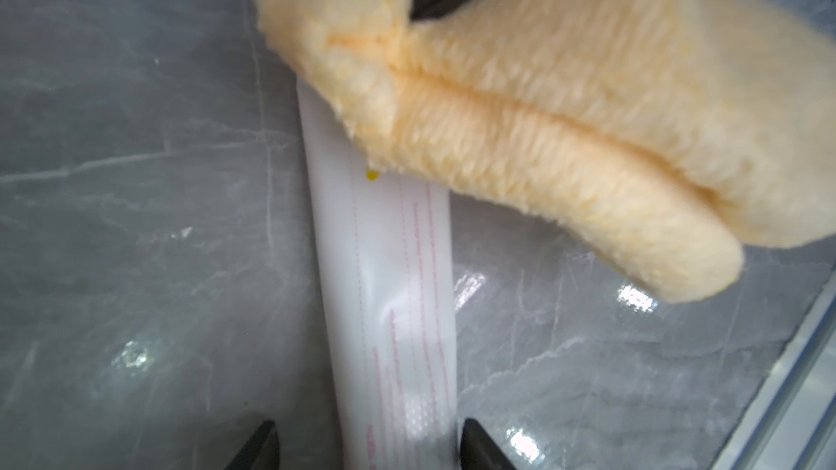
(1) Nudging the yellow cloth at pixel (628, 103) so it sits further from the image's vertical centre line means moving it which way, right or left?
Solution: Right
(2) For a grab at the centre of this view, which way should the robot correct to get the yellow cloth at pixel (628, 103), left or right?
Solution: Right
